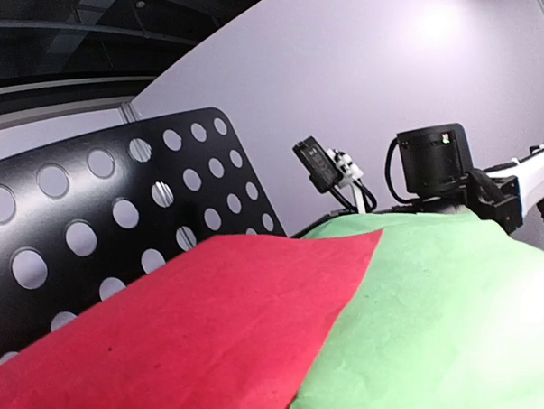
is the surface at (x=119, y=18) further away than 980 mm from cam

yes

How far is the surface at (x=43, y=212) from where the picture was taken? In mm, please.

154 mm

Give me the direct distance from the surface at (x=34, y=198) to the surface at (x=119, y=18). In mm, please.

2924 mm

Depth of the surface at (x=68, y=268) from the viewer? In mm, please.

158 mm

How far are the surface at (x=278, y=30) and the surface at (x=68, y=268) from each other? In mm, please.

596 mm

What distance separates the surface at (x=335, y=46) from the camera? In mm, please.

544 mm

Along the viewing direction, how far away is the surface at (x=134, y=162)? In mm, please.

231 mm

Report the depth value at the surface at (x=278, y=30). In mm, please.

570 mm

